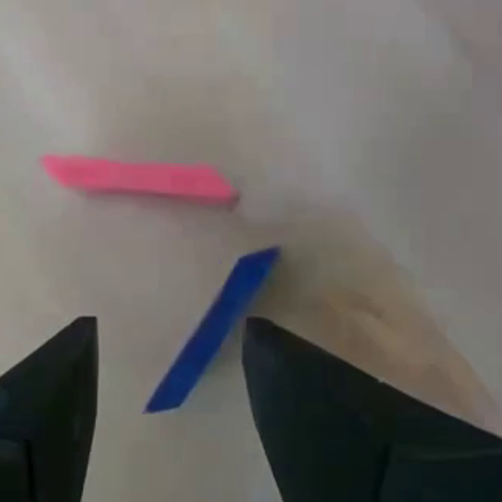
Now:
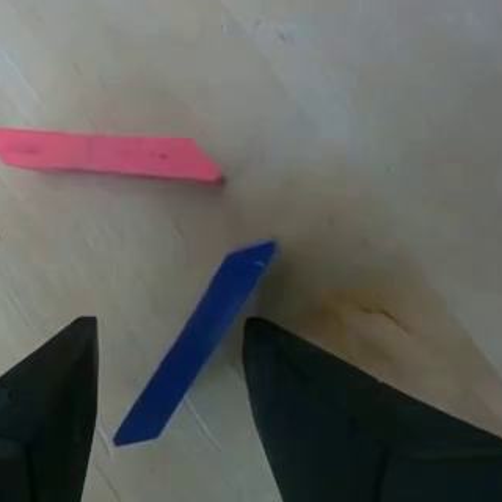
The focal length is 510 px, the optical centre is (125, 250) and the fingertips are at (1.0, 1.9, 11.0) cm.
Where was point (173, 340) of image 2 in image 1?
[195, 328]
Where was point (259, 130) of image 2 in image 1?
[266, 160]
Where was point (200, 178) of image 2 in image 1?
[219, 197]
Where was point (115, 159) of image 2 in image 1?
[150, 181]
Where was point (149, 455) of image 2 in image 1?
[175, 420]
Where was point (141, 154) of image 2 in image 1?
[172, 178]
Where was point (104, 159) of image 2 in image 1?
[141, 181]
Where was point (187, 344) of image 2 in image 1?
[205, 332]
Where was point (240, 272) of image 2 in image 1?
[249, 272]
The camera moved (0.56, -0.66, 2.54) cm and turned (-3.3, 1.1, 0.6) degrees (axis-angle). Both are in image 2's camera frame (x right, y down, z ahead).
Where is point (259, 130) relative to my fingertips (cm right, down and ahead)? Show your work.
Match in image 1: (266, 160)
Lens distortion: small
With the camera's turn undone = (266, 160) rotated by (3.3, -1.1, -0.6) degrees = (256, 128)
Disparity in x = 256 - 259 = -3 px, too small to triangulate
Depth by eye: about 10.9 cm
Right of the camera = (x - centre x) * depth / focal length = (259 - 125) * 10.9 / 510 = 2.9 cm
Down from the camera = (y - centre y) * depth / focal length = (130 - 250) * 10.9 / 510 = -2.6 cm
From the fingertips = (right, down, depth) - fingertips = (2.9, -2.6, 10.9) - (1.0, 1.9, 11.0) = (1.9, -4.5, -0.1) cm
Would closing now pinch that exact spot? no
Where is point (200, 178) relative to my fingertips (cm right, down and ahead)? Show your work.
Match in image 1: (219, 197)
Lens distortion: small, but the point shifts too little to triangulate reliably
Depth by eye: about 9.8 cm
Right of the camera = (x - centre x) * depth / focal length = (200 - 125) * 9.8 / 510 = 1.4 cm
Down from the camera = (y - centre y) * depth / focal length = (178 - 250) * 9.8 / 510 = -1.4 cm
From the fingertips = (right, down, depth) - fingertips = (1.4, -1.4, 9.8) - (1.0, 1.9, 11.0) = (0.4, -3.3, -1.2) cm
Would closing now pinch that exact spot? no
